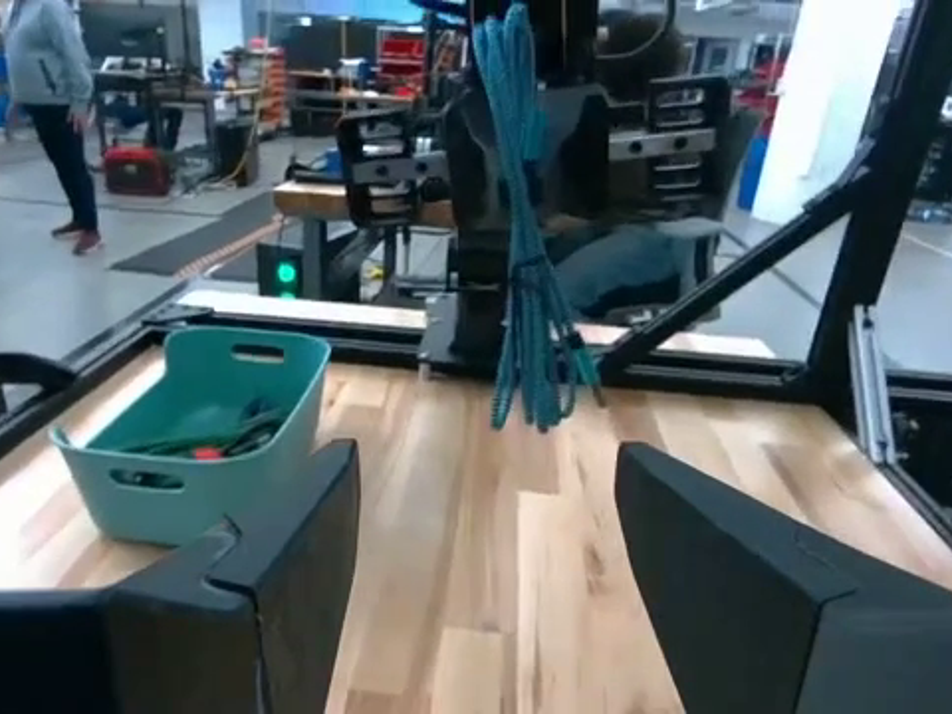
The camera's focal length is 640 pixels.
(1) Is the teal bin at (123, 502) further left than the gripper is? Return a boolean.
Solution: True
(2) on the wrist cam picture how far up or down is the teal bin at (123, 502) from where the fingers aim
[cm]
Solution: 16.3 centimetres down.
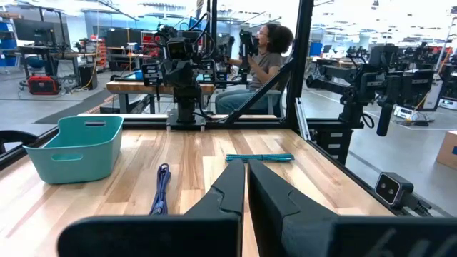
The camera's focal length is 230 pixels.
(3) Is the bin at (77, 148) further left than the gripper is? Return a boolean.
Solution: True
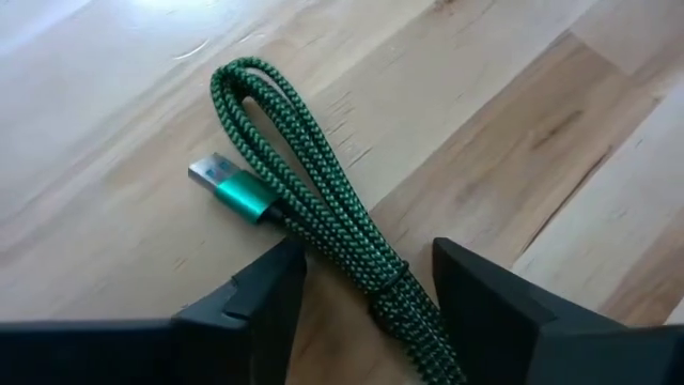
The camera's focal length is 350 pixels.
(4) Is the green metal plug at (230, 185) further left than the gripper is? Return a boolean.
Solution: True
